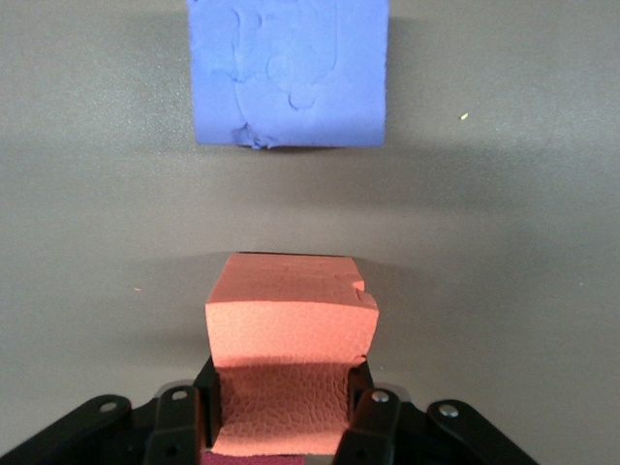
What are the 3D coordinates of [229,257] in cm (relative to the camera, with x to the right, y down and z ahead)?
(-4.0, 1.0, 17.9)

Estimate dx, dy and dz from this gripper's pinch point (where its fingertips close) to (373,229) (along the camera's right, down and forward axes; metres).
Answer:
(0.041, -0.066, 0.024)

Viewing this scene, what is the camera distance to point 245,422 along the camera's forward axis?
0.435 feet

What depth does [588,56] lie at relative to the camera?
170 mm

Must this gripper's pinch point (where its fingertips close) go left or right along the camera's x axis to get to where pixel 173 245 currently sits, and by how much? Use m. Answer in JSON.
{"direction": "left", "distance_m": 0.060}

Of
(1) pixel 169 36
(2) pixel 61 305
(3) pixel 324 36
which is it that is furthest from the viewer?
(2) pixel 61 305

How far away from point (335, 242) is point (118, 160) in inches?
4.40

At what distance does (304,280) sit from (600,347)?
0.177 meters

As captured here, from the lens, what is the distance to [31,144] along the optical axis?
175 millimetres

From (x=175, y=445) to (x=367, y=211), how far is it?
131 millimetres

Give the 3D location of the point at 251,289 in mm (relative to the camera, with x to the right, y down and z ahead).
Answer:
(-22, 19, 137)

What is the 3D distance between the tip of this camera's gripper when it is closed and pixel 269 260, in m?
0.054

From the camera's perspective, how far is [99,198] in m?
0.182

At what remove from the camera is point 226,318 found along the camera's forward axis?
0.126 m

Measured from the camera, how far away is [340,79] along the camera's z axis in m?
0.117

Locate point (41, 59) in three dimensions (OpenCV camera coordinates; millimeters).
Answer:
(-122, -79, 167)

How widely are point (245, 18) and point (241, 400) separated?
0.126 meters

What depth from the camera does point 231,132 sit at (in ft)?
0.395

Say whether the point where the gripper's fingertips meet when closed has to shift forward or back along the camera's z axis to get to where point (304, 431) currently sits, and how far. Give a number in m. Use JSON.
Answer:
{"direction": "back", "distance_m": 0.030}

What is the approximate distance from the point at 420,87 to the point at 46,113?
17.4 centimetres

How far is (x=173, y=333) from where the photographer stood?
20.0 cm

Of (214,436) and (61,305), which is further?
(61,305)

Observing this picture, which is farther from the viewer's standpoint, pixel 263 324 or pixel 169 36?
pixel 169 36

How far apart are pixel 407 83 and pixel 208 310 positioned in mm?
132

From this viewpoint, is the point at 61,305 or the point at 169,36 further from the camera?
the point at 61,305

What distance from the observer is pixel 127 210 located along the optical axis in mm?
184

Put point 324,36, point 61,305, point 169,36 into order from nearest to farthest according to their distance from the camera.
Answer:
point 324,36
point 169,36
point 61,305
